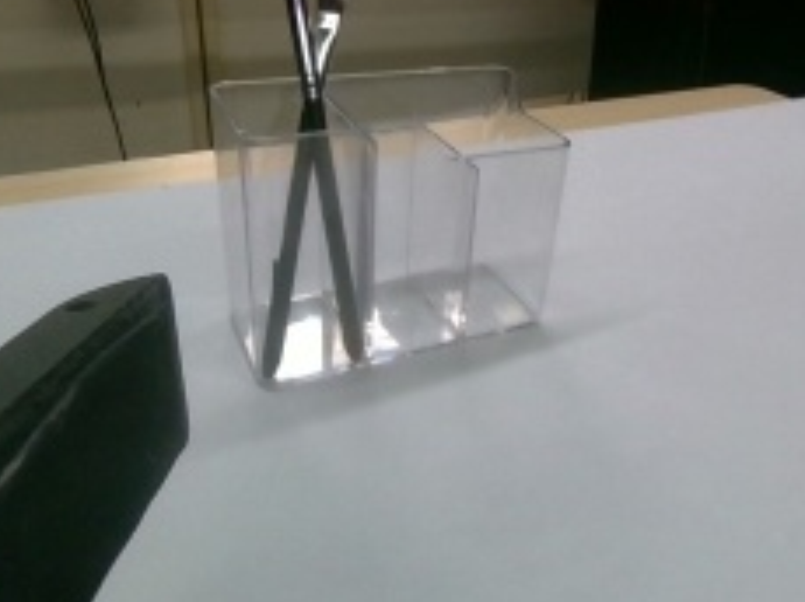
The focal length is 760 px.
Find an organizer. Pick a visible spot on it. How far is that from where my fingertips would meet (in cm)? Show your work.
Where the fingertips would meet: pixel (531, 302), depth ≈ 11.4 cm
Organizer: pixel (442, 159), depth ≈ 27.3 cm
Ahead = object depth - fingertip depth = 27.3 - 11.4 = 15.9 cm
Right of the fingertips ≈ -1.8 cm
Down from the fingertips ≈ -4.1 cm
Straight-line distance = sqrt(ahead^2 + right^2 + down^2) = sqrt(15.9^2 + (-1.8)^2 + (-4.1)^2) = 16.5 cm
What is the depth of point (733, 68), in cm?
153.0
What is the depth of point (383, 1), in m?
1.67
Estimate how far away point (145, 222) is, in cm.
39.3
